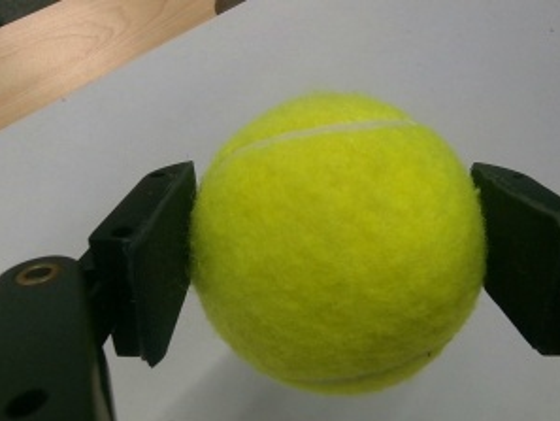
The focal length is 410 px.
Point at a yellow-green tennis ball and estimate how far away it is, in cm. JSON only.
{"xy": [340, 240], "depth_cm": 5.9}
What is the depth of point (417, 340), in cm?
6.6
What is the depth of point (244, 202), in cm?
6.5
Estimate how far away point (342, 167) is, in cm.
6.2
